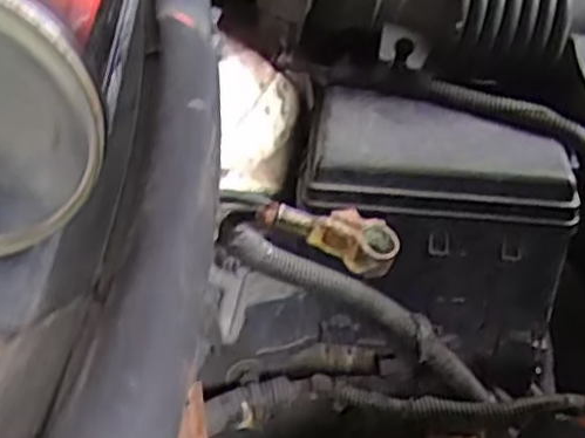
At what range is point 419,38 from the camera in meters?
0.447

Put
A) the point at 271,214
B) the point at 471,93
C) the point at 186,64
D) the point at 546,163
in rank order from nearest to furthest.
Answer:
the point at 186,64
the point at 271,214
the point at 546,163
the point at 471,93

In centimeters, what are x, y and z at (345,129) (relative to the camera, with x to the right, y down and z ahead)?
(2.9, -4.9, 43.7)

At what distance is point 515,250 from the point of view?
0.416 m

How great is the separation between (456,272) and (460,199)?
0.045m

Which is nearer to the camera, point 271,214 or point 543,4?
point 271,214

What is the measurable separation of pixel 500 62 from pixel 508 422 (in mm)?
200

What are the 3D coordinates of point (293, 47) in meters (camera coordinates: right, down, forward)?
(0.001, -0.101, 0.471)

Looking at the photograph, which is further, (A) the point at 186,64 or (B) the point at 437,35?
(B) the point at 437,35

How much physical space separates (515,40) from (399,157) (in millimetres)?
93

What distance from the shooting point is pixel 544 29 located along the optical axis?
429mm

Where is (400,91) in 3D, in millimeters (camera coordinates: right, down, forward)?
(62, -73, 462)

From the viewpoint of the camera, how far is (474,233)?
41.4 centimetres

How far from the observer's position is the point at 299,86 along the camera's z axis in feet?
1.630

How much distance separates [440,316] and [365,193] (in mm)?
94

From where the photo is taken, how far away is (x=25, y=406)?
0.138 meters

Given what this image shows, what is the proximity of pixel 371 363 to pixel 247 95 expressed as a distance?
19.2 cm

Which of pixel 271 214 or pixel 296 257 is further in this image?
pixel 296 257

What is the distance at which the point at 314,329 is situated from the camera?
46.5 cm

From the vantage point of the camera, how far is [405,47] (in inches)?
17.69

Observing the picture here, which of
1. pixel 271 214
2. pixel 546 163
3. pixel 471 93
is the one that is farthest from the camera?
pixel 471 93

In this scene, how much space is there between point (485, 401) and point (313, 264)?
5.33 inches

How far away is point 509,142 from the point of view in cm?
42.2
